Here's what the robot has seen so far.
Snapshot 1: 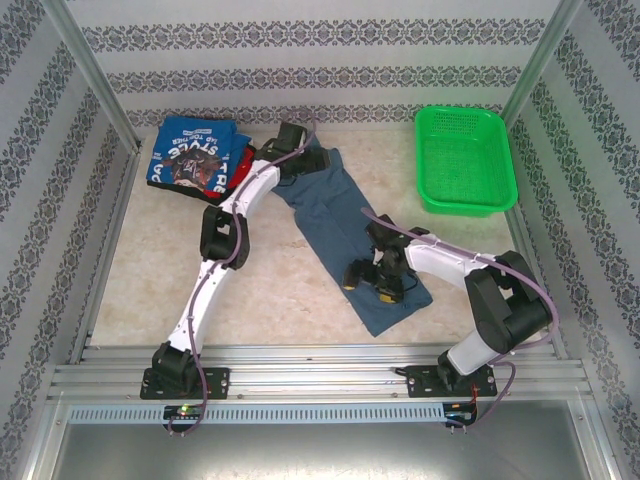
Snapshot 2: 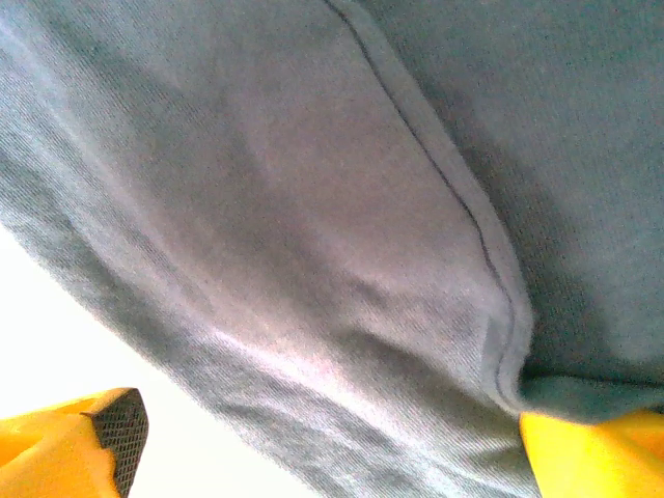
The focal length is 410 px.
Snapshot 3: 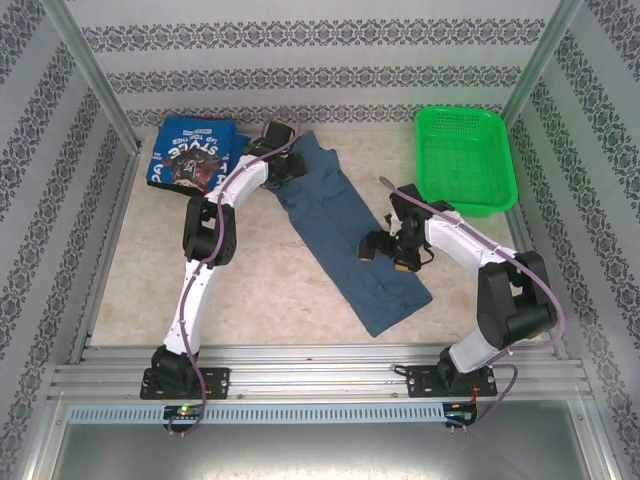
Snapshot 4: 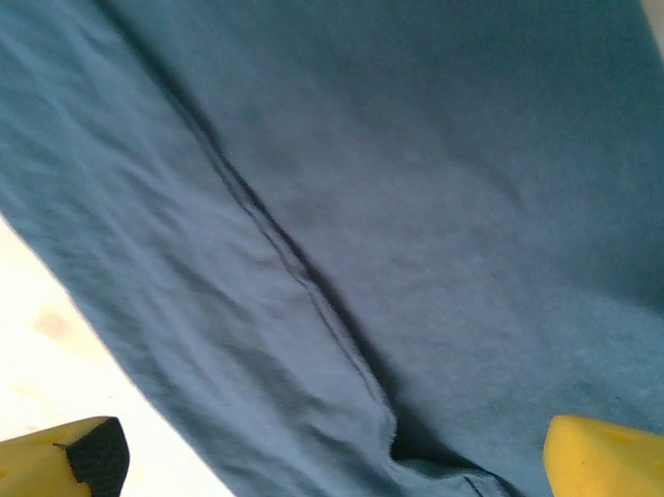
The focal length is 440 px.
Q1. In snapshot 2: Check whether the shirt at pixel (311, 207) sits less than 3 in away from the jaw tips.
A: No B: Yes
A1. B

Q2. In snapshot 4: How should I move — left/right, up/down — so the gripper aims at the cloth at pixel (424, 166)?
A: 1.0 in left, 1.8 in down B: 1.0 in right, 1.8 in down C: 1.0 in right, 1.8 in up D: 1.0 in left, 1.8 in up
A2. C

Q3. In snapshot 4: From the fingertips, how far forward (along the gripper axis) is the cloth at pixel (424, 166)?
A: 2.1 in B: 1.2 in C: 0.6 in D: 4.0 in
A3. A

